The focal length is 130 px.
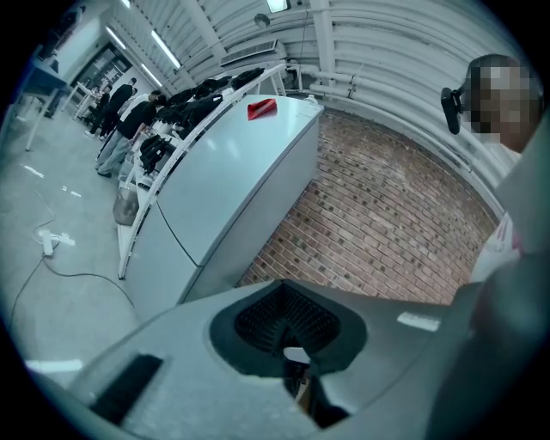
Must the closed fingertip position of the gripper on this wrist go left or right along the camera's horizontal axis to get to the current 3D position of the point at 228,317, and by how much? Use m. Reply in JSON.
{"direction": "left", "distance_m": 0.035}

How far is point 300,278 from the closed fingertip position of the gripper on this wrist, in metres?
0.866

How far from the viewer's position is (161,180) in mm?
578

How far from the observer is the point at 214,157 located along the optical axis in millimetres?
521

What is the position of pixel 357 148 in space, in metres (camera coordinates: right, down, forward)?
(0.754, -0.666, 1.048)

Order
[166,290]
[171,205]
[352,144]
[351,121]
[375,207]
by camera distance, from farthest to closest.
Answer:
[351,121]
[352,144]
[375,207]
[171,205]
[166,290]

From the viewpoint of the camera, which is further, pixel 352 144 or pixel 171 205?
pixel 352 144

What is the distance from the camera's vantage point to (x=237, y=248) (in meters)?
0.612

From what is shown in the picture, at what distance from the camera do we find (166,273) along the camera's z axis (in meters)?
0.424

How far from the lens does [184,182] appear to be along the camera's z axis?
530 millimetres

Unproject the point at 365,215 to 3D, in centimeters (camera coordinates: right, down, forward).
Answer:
(65.3, -1.7, 87.8)

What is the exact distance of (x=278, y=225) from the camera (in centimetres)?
95.4

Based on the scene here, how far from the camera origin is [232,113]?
0.605 meters

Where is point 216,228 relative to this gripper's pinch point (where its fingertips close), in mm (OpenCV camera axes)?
(-226, -17, 313)

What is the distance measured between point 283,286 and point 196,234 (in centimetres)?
45.7

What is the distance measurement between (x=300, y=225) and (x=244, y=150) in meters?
0.673

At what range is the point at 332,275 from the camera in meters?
0.826

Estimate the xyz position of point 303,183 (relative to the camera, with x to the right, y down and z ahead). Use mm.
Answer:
(175, -243, 898)

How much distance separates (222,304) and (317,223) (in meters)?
0.946

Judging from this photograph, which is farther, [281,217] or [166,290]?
[281,217]

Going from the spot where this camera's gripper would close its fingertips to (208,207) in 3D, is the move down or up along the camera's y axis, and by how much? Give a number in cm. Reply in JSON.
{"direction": "up", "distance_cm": 9.1}

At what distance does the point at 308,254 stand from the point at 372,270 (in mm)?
473

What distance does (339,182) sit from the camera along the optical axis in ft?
3.288

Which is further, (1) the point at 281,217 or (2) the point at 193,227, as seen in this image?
(1) the point at 281,217

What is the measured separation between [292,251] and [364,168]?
0.937m

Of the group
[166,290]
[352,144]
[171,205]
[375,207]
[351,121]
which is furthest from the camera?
[351,121]

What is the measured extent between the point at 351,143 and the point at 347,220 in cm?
80.0
